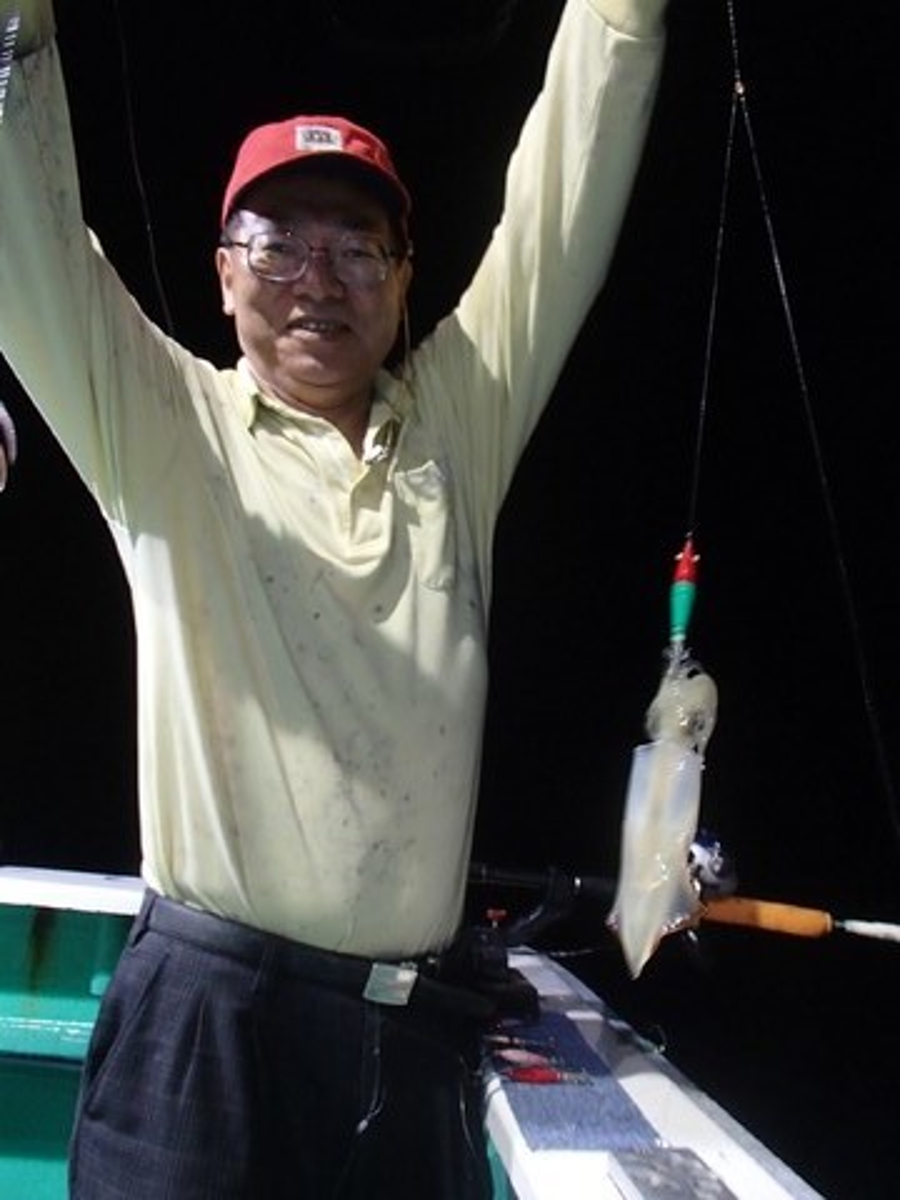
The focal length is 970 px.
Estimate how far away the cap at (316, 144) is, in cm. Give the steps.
Endpoints: (222, 196), (407, 190)
Physical size: about 17.5 cm
Size in pixels = sqrt((407 - 222)^2 + (196 - 190)^2) = 185 px
Depth = focal length * physical size / size in pixels = 970 * 17.5 / 185 = 91.8 cm
